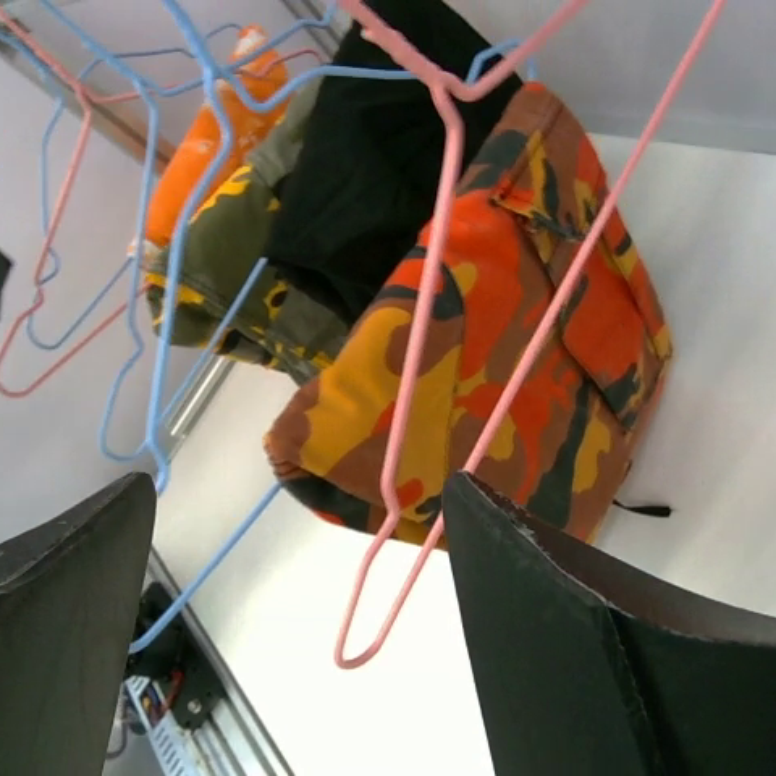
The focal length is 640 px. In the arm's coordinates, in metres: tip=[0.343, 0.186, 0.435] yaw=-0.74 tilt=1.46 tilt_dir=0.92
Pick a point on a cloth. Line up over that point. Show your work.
Cloth: pixel (531, 194)
Spot straight below the gripper: (680, 678)
Gap right in the picture: about 0.037 m, after correcting for the viewing angle (in raw pixels, the point is left of the landing spot)
Gap up in the picture: about 0.217 m
Picture right, in the arm's axes = (cos(yaw), sin(yaw)) = (cos(-0.74), sin(-0.74)) = (0.738, -0.674)
Picture up, in the arm's axes = (-sin(yaw), cos(yaw)) = (0.674, 0.738)
Move = gap right * picture right + gap up * picture up = 0.037 * (0.738, -0.674) + 0.217 * (0.674, 0.738) = (0.174, 0.135) m
Goal = tip + move = (0.343, 0.186) + (0.174, 0.135) = (0.517, 0.321) m
Length of the move = sqrt(0.174^2 + 0.135^2) = 0.220 m
Already lined up (within 0.02 m)? 0.220 >= 0.02, so no
